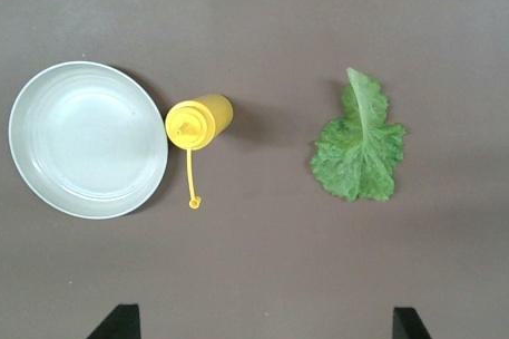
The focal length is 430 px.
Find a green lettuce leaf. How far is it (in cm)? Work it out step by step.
Position in the image: (361, 146)
Edges: (341, 197), (386, 95)
Span in the image = sqrt((386 - 341)**2 + (197 - 95)**2) = 111 px
Real span ~ 14.1 cm
Depth = focal length * real span / span in the image = 430 * 14.1 / 111 = 54.6 cm
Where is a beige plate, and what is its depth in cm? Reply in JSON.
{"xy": [87, 137], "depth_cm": 54.9}
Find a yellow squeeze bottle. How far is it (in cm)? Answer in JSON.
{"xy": [199, 123], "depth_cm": 39.9}
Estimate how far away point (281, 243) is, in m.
0.584
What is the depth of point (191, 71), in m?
0.535
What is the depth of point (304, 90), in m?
0.539
